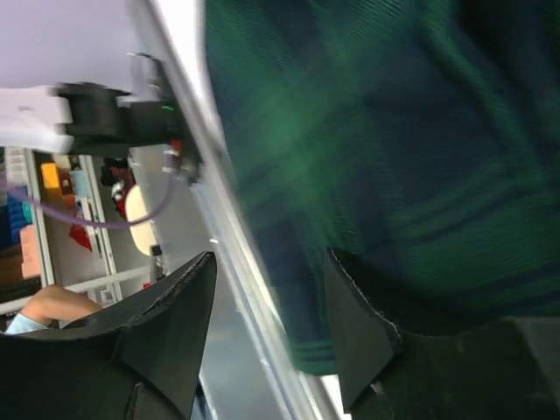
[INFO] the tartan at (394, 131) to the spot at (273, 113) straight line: 63 mm
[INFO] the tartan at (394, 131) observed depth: 105 mm
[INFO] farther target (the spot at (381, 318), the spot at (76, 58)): The spot at (76, 58)
